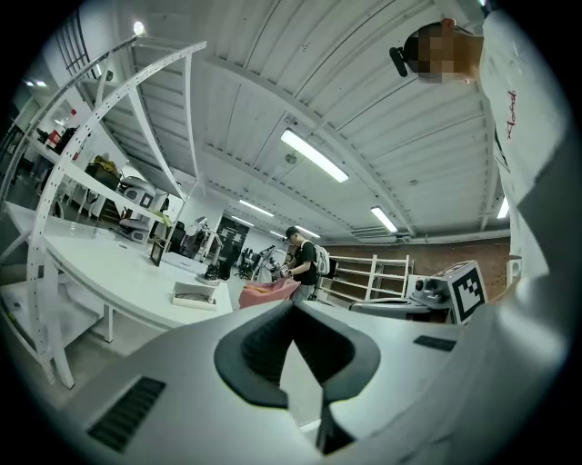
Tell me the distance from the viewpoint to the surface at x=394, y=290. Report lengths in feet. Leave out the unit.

10.7

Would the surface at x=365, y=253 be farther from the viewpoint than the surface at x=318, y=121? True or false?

True.

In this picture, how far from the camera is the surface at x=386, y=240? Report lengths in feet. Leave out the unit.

12.7

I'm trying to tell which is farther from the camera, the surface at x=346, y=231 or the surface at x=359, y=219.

surface at x=346, y=231

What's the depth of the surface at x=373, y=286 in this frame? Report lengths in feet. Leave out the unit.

12.4

